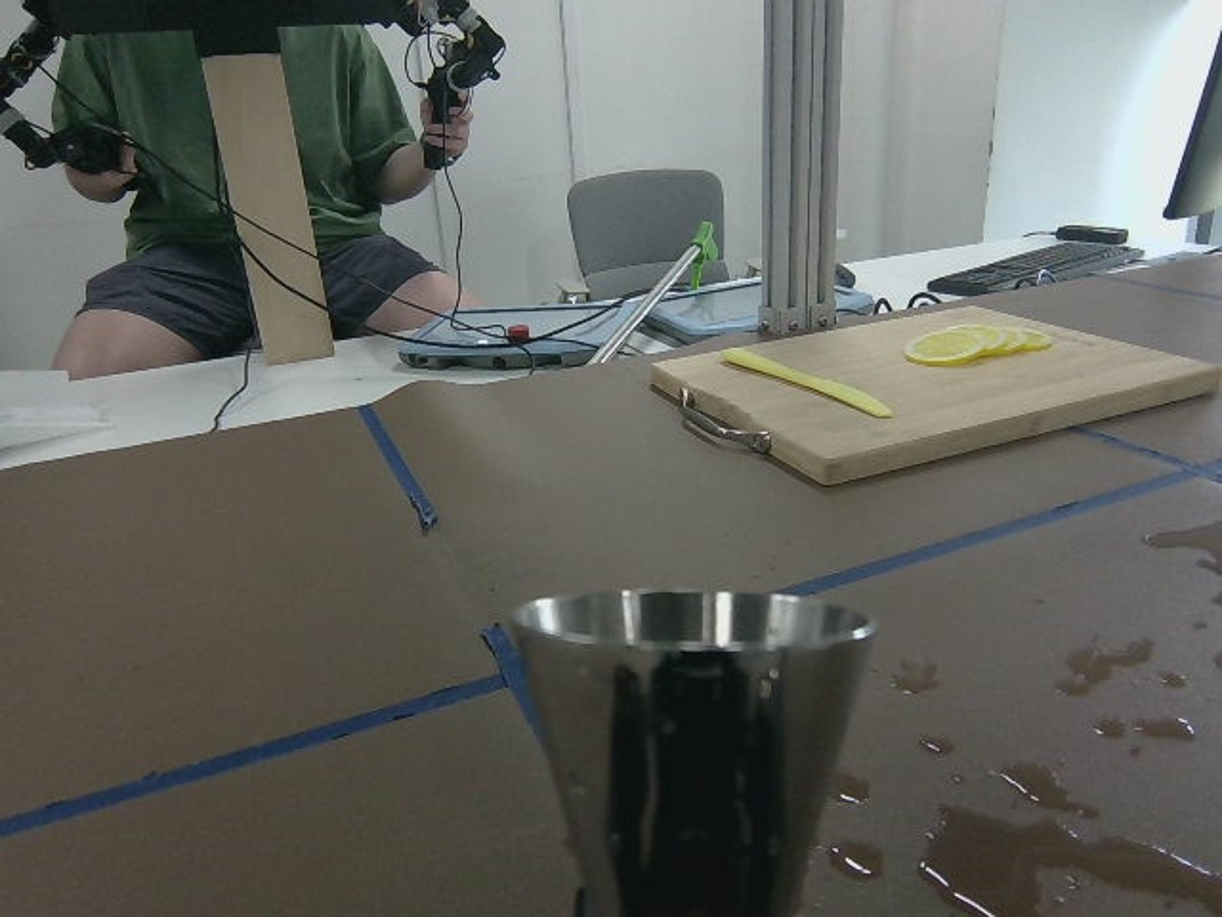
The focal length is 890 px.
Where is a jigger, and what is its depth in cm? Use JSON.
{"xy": [694, 707], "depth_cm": 15.3}
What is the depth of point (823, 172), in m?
0.761
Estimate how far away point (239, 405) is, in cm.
107.6
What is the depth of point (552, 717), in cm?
16.5
